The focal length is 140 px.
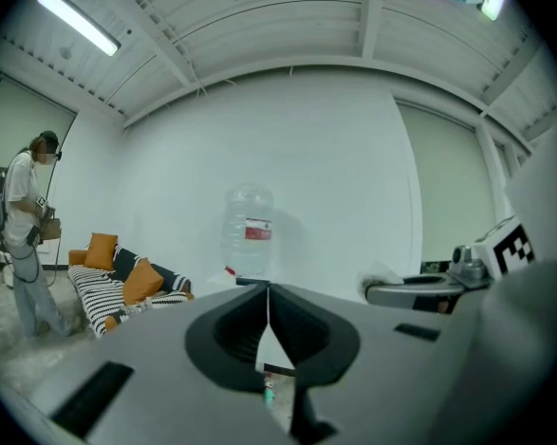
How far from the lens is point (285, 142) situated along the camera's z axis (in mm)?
974

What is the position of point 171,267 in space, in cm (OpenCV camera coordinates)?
(-94.2, 40.9, 105.8)

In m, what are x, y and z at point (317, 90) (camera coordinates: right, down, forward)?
(0.365, -1.170, 0.971)

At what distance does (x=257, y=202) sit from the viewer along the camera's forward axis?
680 mm

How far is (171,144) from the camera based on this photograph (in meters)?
1.236

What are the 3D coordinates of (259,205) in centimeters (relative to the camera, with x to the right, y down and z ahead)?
(-9.2, -8.3, 68.3)

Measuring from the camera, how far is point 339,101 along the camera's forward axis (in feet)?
3.034

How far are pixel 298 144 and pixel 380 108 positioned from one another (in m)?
0.823

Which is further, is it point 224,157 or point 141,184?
point 141,184

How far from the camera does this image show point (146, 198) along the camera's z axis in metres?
1.219

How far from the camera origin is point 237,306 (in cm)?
6.9

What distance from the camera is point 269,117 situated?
3.369ft

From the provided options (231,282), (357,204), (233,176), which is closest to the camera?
(231,282)

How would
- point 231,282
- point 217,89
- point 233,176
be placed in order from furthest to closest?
point 217,89 → point 233,176 → point 231,282

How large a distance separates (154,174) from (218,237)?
1.185 m

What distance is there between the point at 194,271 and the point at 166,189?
864mm

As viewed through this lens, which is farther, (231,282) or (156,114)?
(156,114)

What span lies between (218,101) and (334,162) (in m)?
1.386

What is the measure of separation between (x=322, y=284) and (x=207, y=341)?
904 mm

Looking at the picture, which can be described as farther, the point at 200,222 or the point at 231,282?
the point at 200,222

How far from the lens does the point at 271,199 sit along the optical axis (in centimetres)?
75.3

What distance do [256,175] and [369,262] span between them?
0.947 meters

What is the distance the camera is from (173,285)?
0.935 m
